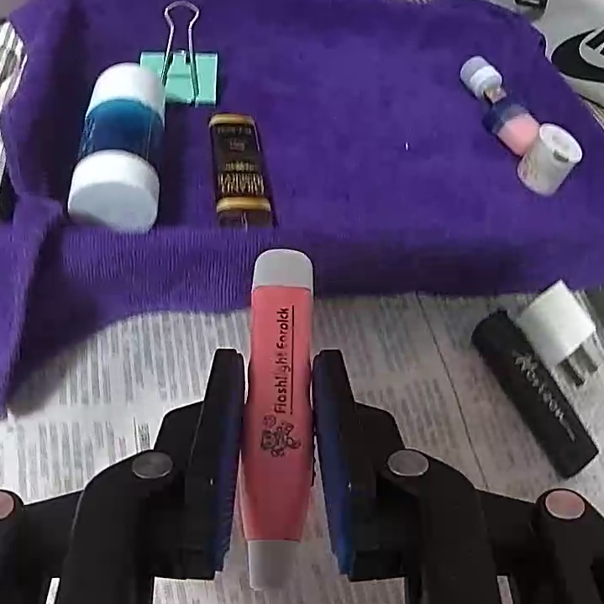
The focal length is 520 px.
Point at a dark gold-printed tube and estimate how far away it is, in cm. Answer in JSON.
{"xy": [243, 172], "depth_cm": 22.8}
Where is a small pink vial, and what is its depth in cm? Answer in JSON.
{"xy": [503, 109], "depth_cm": 29.0}
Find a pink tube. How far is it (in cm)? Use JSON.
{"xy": [278, 407], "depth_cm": 11.3}
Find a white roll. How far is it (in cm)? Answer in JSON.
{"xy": [549, 155], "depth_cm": 25.7}
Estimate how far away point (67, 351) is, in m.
0.176
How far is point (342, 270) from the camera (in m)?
0.192
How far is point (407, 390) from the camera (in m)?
0.192
